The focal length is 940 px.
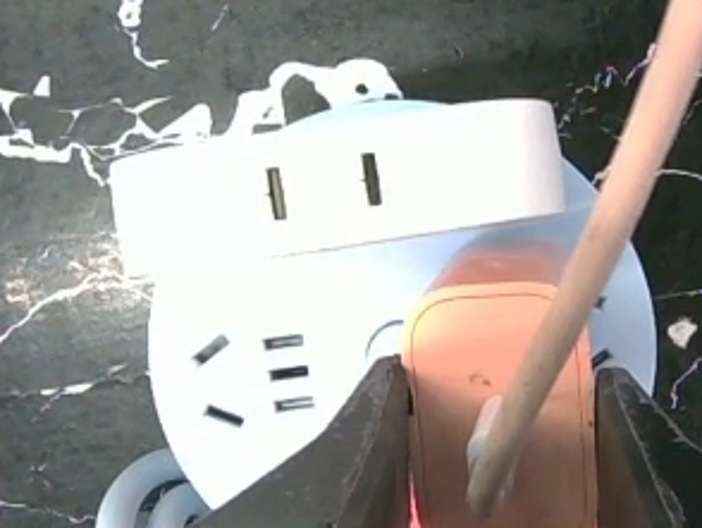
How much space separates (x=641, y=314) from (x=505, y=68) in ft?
0.202

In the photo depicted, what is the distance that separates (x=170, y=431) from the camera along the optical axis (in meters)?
0.194

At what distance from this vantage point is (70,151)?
8.67 inches

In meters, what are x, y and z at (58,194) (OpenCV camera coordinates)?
(-0.064, -0.015, 0.222)

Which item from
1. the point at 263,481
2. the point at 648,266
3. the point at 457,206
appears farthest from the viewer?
the point at 648,266

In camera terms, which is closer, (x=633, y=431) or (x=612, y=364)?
(x=633, y=431)

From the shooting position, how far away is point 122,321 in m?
0.225

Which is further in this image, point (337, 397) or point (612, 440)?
point (337, 397)

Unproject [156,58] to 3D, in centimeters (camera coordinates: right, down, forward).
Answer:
(-4.1, -4.5, 21.4)

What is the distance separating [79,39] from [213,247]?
108mm

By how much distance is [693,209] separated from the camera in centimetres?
20.0

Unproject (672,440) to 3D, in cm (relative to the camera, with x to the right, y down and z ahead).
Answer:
(3.6, 2.0, 10.2)

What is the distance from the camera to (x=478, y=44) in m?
0.202

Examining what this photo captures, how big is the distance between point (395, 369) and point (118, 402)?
11.0cm

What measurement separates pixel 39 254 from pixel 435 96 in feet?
0.316

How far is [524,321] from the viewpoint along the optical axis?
0.424ft

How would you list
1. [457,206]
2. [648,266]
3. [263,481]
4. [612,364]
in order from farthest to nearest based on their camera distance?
[648,266] > [612,364] > [457,206] > [263,481]

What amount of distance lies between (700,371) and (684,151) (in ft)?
0.167

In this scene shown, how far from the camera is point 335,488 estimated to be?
0.094 m

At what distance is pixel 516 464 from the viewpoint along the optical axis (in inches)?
5.11

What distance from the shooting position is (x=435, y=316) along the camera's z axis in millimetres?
133

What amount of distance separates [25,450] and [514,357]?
0.479ft

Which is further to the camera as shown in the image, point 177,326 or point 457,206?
point 177,326
